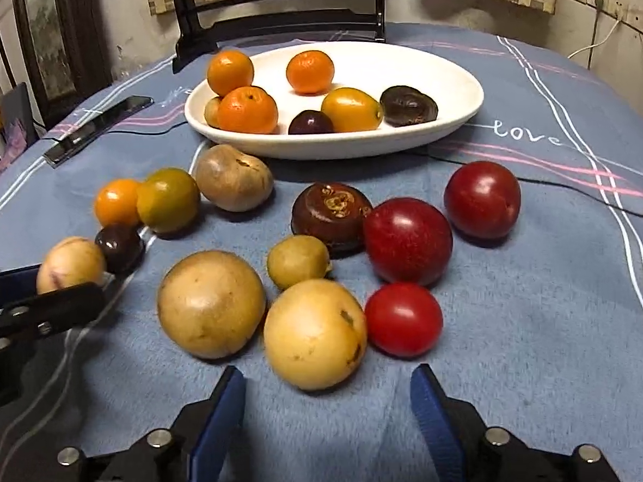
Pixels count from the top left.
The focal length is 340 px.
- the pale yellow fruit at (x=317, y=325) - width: 34 mm.
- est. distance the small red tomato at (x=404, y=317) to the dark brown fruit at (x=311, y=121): 139 mm.
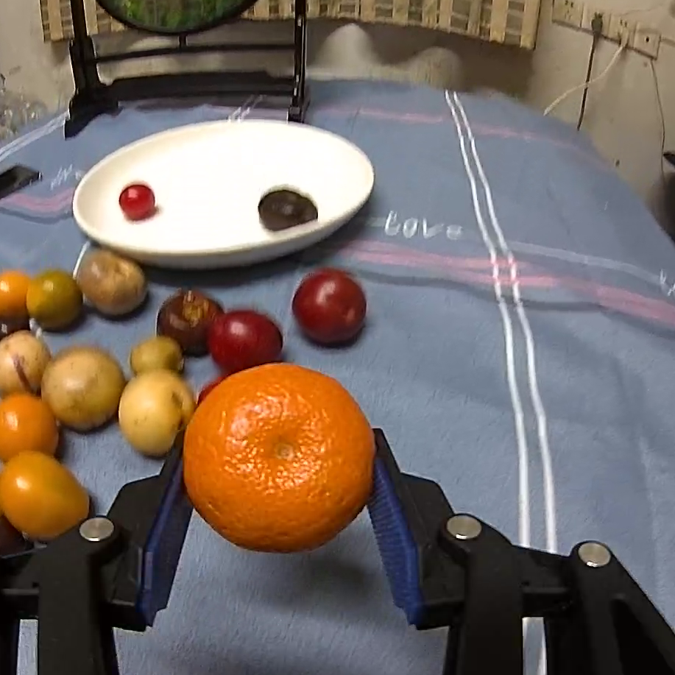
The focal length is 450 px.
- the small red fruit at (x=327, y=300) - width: 40 mm.
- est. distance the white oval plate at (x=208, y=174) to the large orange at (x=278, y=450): 376 mm.
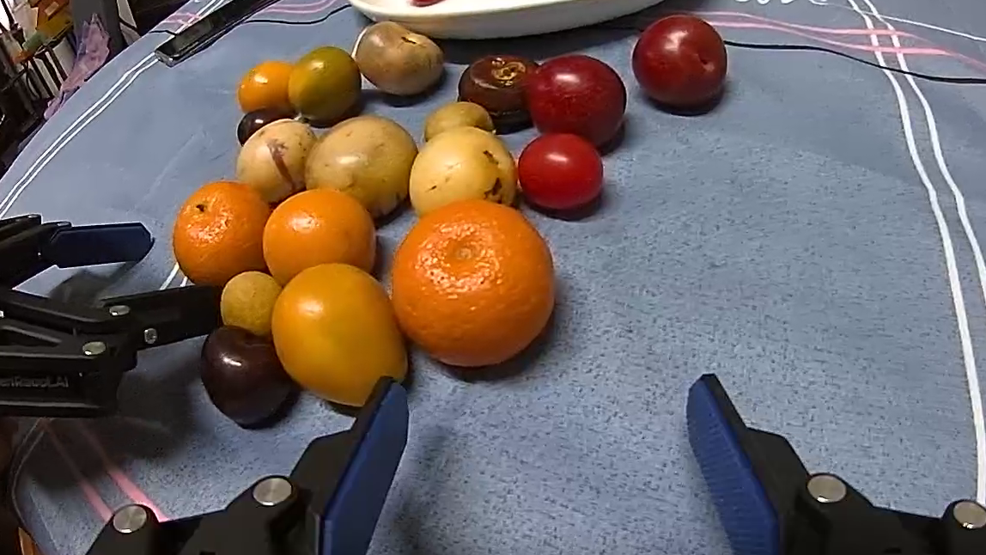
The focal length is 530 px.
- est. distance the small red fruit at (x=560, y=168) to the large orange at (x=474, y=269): 59 mm.
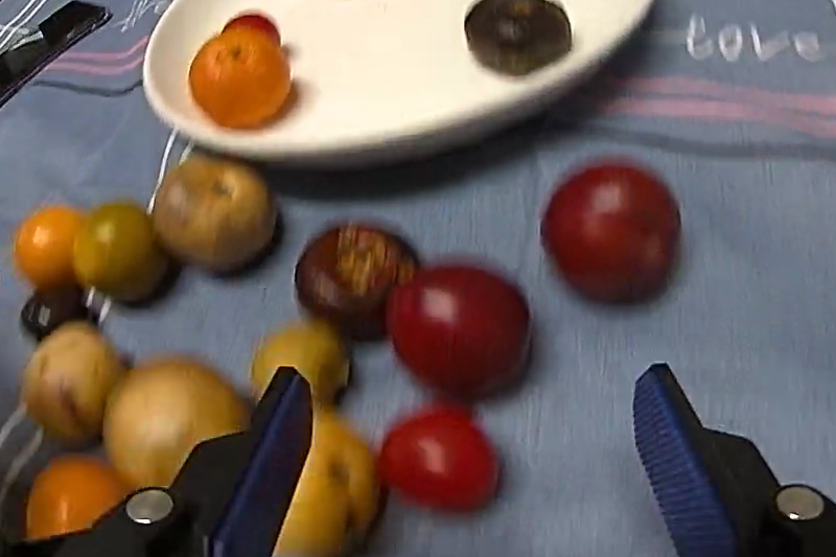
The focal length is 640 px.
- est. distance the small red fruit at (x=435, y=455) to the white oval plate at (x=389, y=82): 178 mm.
